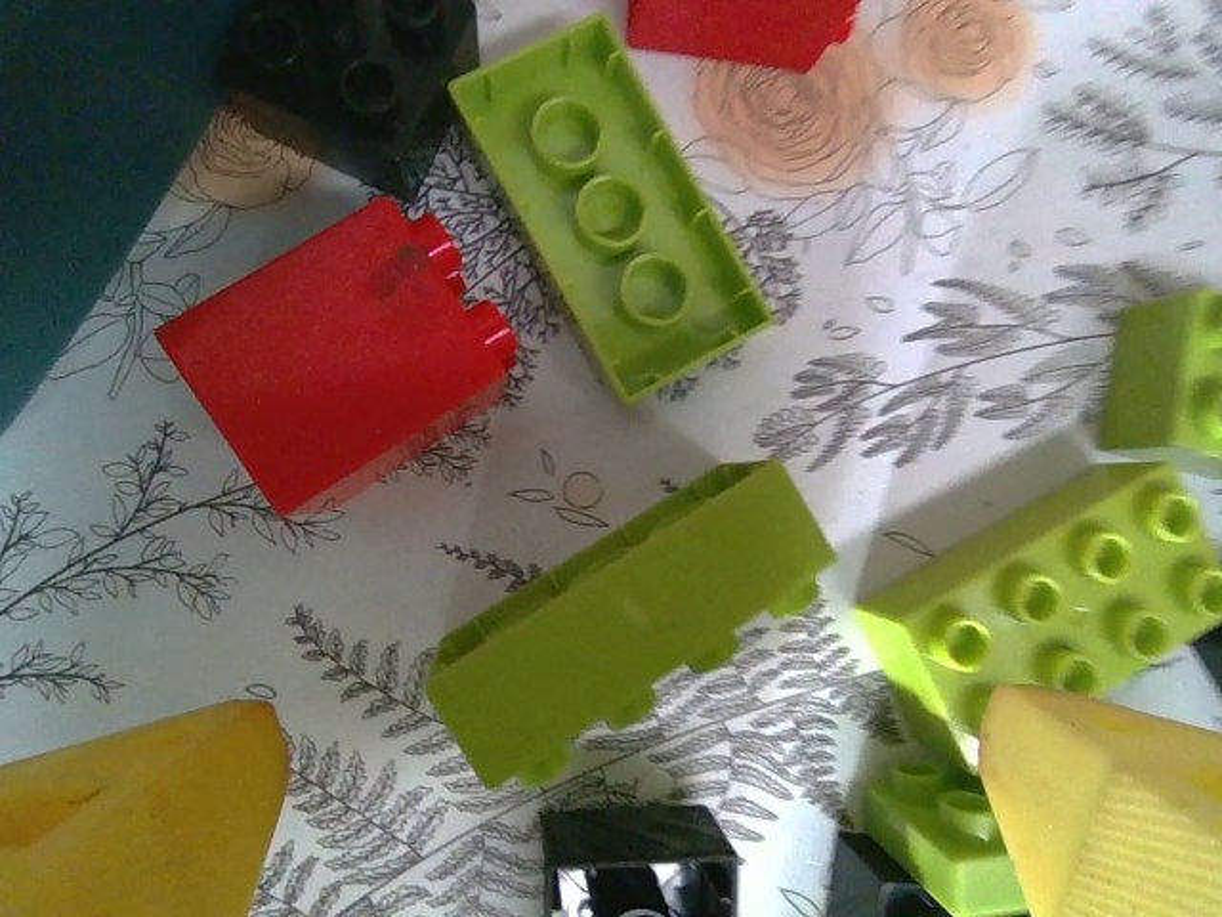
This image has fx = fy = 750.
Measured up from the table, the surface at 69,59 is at 5cm.
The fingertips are 5cm off the table.
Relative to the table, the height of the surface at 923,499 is 0cm.
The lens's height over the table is 14cm.
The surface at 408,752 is 0cm above the table.
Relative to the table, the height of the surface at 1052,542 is 2cm.
